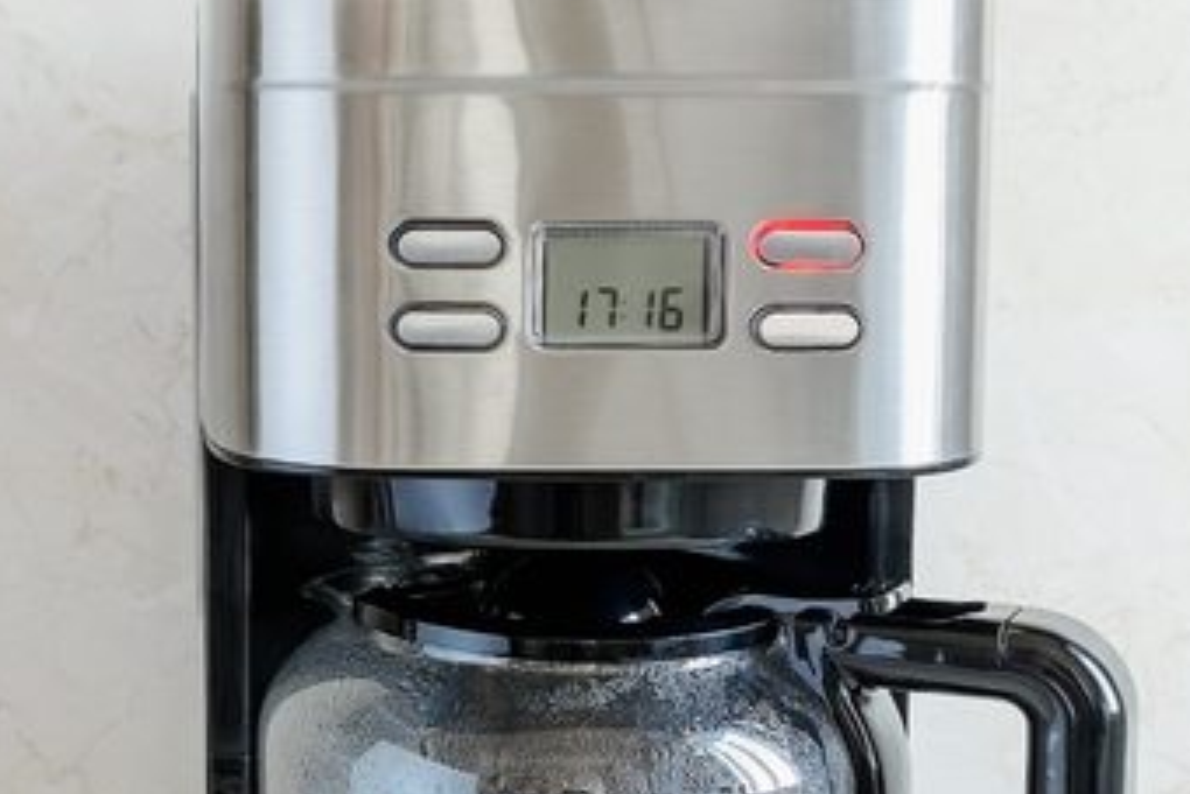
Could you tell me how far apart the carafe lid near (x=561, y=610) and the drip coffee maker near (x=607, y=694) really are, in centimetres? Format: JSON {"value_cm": 2.2}
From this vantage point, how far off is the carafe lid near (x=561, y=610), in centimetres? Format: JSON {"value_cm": 113.4}
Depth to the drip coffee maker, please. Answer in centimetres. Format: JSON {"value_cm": 113.4}
